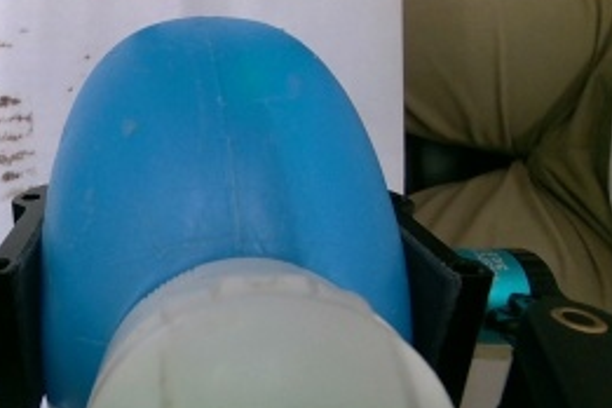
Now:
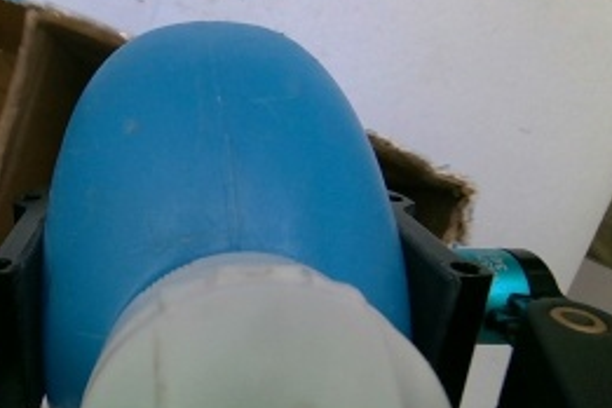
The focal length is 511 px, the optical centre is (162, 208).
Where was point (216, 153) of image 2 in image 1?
moved
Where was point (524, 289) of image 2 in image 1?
on the gripper
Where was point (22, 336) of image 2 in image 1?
on the gripper
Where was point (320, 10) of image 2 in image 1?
hidden
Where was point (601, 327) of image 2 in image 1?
on the gripper
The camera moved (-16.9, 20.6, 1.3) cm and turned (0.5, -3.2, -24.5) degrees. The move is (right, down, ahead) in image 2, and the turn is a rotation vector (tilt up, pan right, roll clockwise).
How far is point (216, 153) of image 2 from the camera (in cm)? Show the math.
Same point in image 1: it moved, so can't triangulate
Depth ≈ 8.0 cm
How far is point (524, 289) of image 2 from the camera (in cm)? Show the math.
Same point in image 1: it moves with the camera, so can't triangulate
Depth ≈ 8.4 cm
